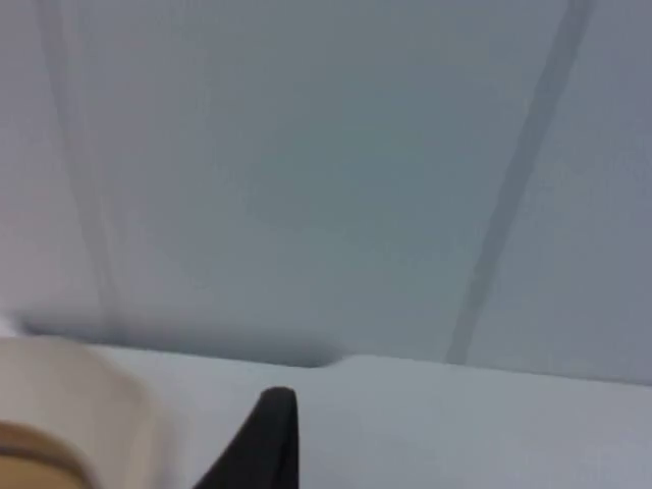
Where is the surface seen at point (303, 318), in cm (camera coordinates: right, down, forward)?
(-2.5, 6.3, 69.9)

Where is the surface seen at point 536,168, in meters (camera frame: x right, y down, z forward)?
(0.182, -0.081, 0.538)

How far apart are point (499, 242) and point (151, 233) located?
34.9 cm

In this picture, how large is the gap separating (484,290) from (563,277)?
0.077 meters

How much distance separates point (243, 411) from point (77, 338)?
249mm

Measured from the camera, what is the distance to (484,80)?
49.0cm

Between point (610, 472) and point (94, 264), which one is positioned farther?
point (94, 264)

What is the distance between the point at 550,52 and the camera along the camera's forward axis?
1.538ft

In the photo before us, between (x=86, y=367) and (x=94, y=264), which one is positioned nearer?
(x=86, y=367)

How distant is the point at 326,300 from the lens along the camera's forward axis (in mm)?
675

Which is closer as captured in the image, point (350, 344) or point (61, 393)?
point (61, 393)

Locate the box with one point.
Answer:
(71, 409)

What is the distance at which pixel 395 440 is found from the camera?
25.21 inches

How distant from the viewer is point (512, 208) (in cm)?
56.9

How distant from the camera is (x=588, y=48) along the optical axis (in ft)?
1.520

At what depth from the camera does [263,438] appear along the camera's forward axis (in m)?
0.090

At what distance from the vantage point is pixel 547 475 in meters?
0.618

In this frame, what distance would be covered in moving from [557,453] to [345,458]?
216 mm
